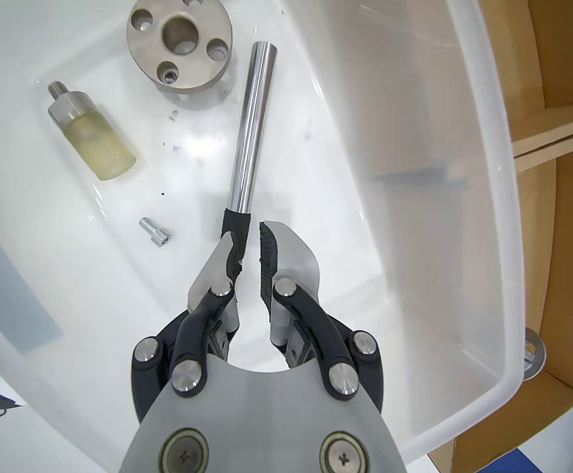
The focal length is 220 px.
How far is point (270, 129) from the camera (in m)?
0.152
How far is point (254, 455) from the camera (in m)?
0.044
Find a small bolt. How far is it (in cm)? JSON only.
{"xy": [154, 231], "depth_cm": 15.3}
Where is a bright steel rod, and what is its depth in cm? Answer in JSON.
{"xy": [250, 125], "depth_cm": 13.6}
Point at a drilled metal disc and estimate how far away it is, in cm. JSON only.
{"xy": [179, 45], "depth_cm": 12.5}
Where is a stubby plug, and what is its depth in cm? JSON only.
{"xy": [91, 134], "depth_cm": 12.3}
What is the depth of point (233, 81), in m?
0.142
